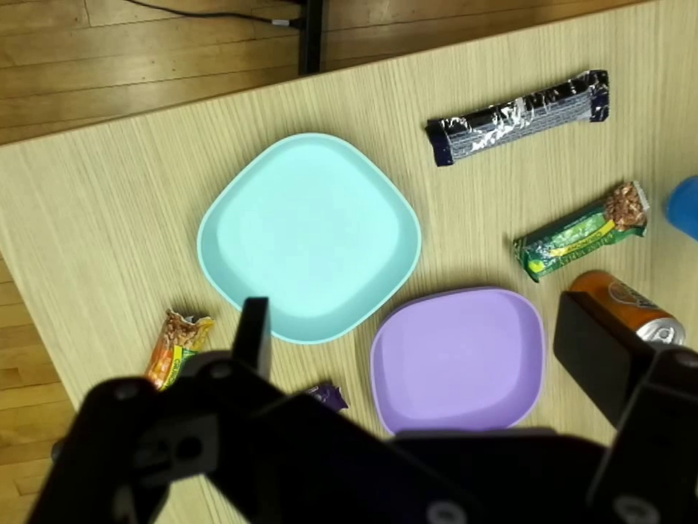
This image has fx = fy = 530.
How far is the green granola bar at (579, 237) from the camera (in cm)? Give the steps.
Real size ≈ 13.3 cm
Edge pixels: (522, 267), (647, 202)
Apparent size = √((647 - 522)² + (267 - 202)²) = 141 px
Distance = focal length · real size / apparent size = 530 · 13.3 / 141 = 50.0 cm
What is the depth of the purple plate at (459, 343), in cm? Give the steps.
Real size ≈ 18.6 cm
Edge pixels: (370, 362), (544, 357)
Apparent size = √((544 - 370)² + (362 - 357)²) = 174 px
Distance = focal length · real size / apparent size = 530 · 18.6 / 174 = 56.7 cm
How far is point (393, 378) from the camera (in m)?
0.586
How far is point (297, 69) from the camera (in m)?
1.150
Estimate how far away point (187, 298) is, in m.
0.532
